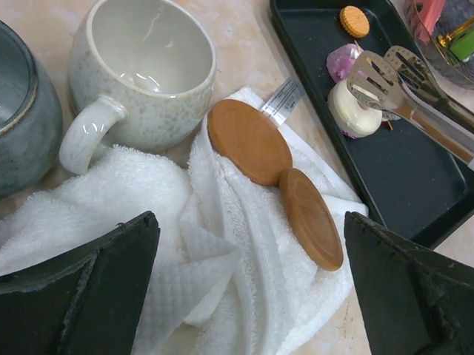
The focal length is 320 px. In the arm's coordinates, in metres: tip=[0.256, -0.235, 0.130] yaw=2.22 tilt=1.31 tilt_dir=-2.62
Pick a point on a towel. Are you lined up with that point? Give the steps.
Towel: at (241, 299)
Spot straight below the gripper: (223, 234)
Gap right in the image ≈ 0.010 m
Gap up in the image ≈ -0.034 m
Image right, in the arm's axes = (cos(yaw), sin(yaw)) = (cos(2.22), sin(2.22)) = (-0.605, 0.797)
Image up, in the arm's axes = (-sin(yaw), cos(yaw)) = (-0.797, -0.605)
Move = gap right × image right + gap up × image up = 0.010 × (-0.605, 0.797) + (-0.034) × (-0.797, -0.605) = (0.021, 0.029) m
New position = tip + move = (0.256, -0.235) + (0.021, 0.029) = (0.277, -0.206) m
Length of the move = √(0.021² + 0.029²) = 0.036 m
Lined up (within 0.02 m)? 0.036 ≥ 0.02, so no
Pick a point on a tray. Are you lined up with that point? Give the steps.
Tray: at (422, 192)
Spot straight below the gripper: (223, 234)
Gap right in the image ≈ 0.298 m
Gap up in the image ≈ 0.103 m
Image right, in the arm's axes = (cos(yaw), sin(yaw)) = (cos(2.22), sin(2.22)) = (-0.605, 0.797)
Image up, in the arm's axes = (-sin(yaw), cos(yaw)) = (-0.797, -0.605)
Move = gap right × image right + gap up × image up = 0.298 × (-0.605, 0.797) + 0.103 × (-0.797, -0.605) = (-0.262, 0.175) m
New position = tip + move = (0.256, -0.235) + (-0.262, 0.175) = (-0.006, -0.060) m
Length of the move = √((-0.262)² + 0.175²) = 0.315 m
Lined up (within 0.02 m)? 0.315 ≥ 0.02, so no
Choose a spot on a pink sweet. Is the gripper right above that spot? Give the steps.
Pink sweet: at (340, 61)
Spot straight below the gripper: (223, 234)
Gap right in the image ≈ 0.161 m
Gap up in the image ≈ 0.239 m
Image right, in the arm's axes = (cos(yaw), sin(yaw)) = (cos(2.22), sin(2.22)) = (-0.605, 0.797)
Image up, in the arm's axes = (-sin(yaw), cos(yaw)) = (-0.797, -0.605)
Move = gap right × image right + gap up × image up = 0.161 × (-0.605, 0.797) + 0.239 × (-0.797, -0.605) = (-0.288, -0.016) m
New position = tip + move = (0.256, -0.235) + (-0.288, -0.016) = (-0.032, -0.251) m
Length of the move = √((-0.288)² + (-0.016)²) = 0.288 m
Lined up (within 0.02 m)? 0.288 ≥ 0.02, so no
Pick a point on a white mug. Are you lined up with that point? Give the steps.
White mug: at (144, 59)
Spot straight below the gripper: (223, 234)
Gap right in the image ≈ -0.055 m
Gap up in the image ≈ 0.147 m
Image right, in the arm's axes = (cos(yaw), sin(yaw)) = (cos(2.22), sin(2.22)) = (-0.605, 0.797)
Image up, in the arm's axes = (-sin(yaw), cos(yaw)) = (-0.797, -0.605)
Move = gap right × image right + gap up × image up = -0.055 × (-0.605, 0.797) + 0.147 × (-0.797, -0.605) = (-0.084, -0.133) m
New position = tip + move = (0.256, -0.235) + (-0.084, -0.133) = (0.172, -0.368) m
Length of the move = √((-0.084)² + (-0.133)²) = 0.157 m
Lined up (within 0.02 m)? 0.157 ≥ 0.02, so no
